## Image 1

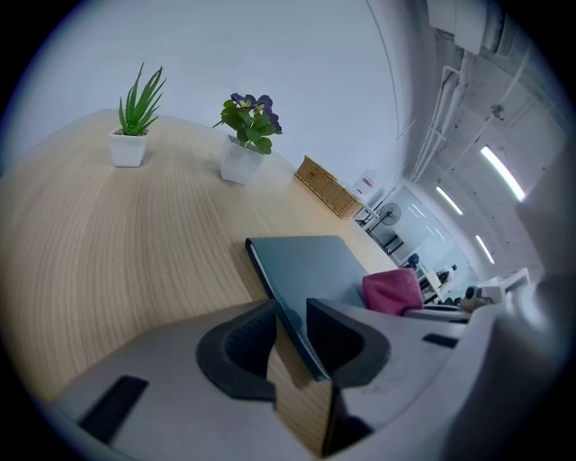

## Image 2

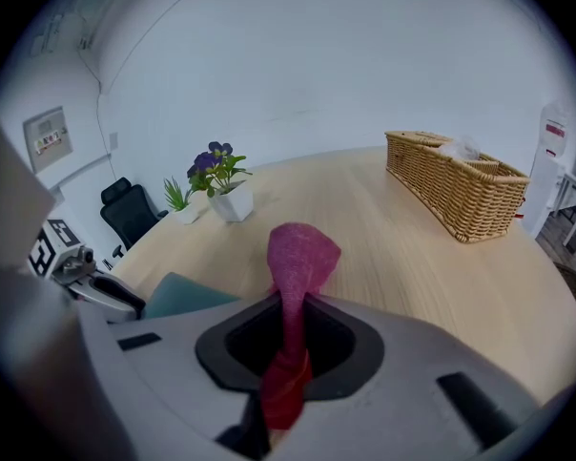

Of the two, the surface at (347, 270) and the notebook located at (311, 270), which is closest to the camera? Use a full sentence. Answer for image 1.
Out of the surface at (347, 270) and the notebook located at (311, 270), closest to the camera is the notebook located at (311, 270).
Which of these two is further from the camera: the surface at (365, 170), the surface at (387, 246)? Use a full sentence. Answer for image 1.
Of the surface at (365, 170) and the surface at (387, 246), the one sitting further away is the surface at (387, 246).
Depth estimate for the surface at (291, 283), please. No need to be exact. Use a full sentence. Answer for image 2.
From where the picture was taken, the surface at (291, 283) is about 10 cm away.
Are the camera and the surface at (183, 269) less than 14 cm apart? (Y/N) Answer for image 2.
N.
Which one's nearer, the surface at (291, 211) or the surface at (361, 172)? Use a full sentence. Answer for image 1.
Of the surface at (291, 211) and the surface at (361, 172), the lower depth value goes to the surface at (291, 211).
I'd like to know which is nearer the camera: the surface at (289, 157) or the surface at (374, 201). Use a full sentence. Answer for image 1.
The surface at (289, 157) and the surface at (374, 201) differ in depth, and the closer of them is the surface at (289, 157).
